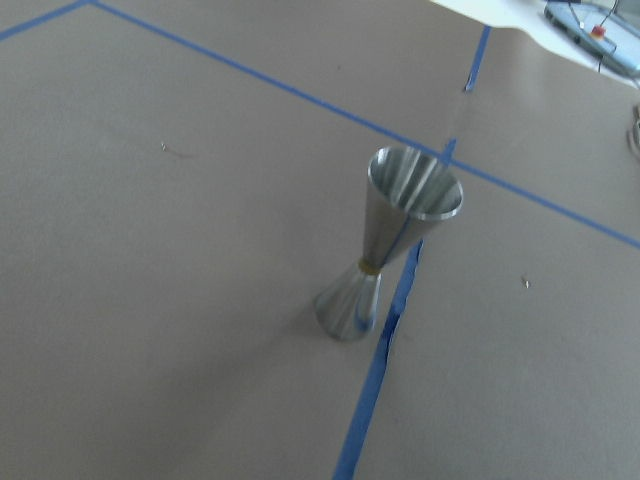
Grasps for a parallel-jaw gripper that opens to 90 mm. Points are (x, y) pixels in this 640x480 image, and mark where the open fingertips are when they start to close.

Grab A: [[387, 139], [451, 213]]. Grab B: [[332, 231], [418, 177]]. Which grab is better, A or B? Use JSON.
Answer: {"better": "B", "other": "slips"}

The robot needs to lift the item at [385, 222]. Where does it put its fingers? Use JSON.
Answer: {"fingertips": [[320, 202], [463, 222]]}

